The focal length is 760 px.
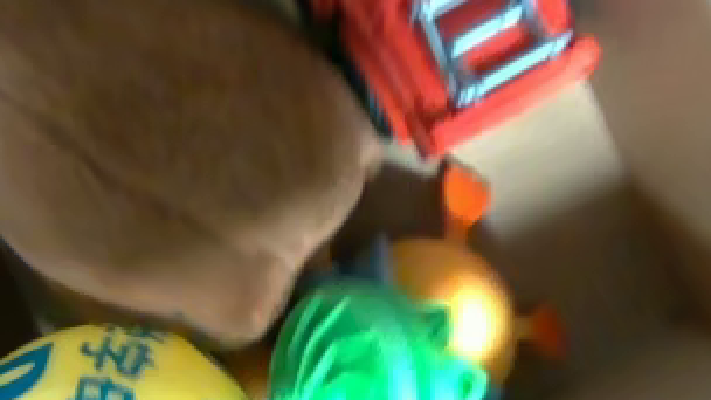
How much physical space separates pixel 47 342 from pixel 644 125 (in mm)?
154

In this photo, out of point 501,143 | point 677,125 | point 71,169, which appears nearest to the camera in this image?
point 71,169

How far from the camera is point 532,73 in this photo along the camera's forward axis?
17.2cm

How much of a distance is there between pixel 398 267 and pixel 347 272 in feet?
0.05

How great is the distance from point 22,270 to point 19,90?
0.09 m

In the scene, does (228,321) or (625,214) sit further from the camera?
(625,214)

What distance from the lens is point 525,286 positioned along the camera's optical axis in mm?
232

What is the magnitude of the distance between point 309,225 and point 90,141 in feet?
0.16

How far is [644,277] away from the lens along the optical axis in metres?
0.23

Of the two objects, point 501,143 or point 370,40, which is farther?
point 501,143

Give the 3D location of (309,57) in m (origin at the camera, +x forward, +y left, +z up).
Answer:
(0.176, 0.010, 0.033)

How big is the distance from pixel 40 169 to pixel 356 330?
73mm

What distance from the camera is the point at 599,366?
0.758ft

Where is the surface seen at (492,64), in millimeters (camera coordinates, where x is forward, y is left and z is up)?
(172, -32, 31)

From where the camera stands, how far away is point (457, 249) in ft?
0.65

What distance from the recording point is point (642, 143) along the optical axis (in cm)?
21.0

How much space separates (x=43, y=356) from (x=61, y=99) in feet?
0.17

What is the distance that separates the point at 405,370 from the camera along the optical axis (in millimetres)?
159

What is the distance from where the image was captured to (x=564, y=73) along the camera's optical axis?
0.570 ft

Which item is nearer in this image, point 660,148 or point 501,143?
point 660,148

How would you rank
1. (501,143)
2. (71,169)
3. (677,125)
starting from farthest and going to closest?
(501,143)
(677,125)
(71,169)

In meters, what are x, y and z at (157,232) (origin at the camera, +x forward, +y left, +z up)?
(0.161, 0.041, -0.007)

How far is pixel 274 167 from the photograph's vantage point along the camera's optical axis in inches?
6.67
